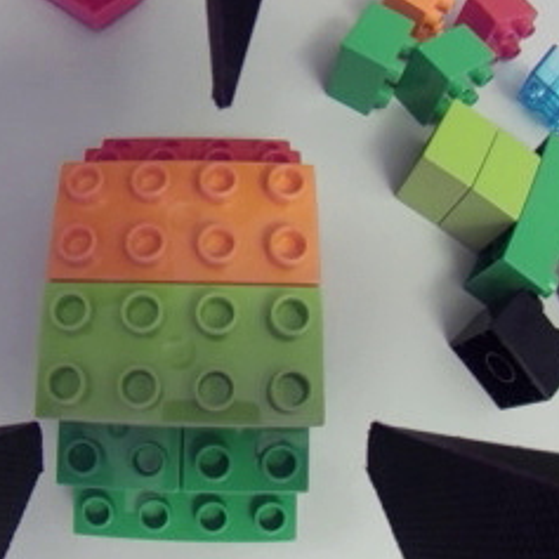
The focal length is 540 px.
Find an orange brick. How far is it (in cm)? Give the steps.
Pixel: (163, 220)
Edge pixels: (56, 219), (315, 224)
Size in pixels = √((315 - 56)² + (224 - 219)²) = 259 px
Physical size ≈ 6.1 cm
Depth = focal length · physical size / size in pixels = 540 · 6.1 / 259 = 12.7 cm
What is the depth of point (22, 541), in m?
0.155
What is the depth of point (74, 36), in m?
0.210
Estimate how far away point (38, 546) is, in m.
0.155
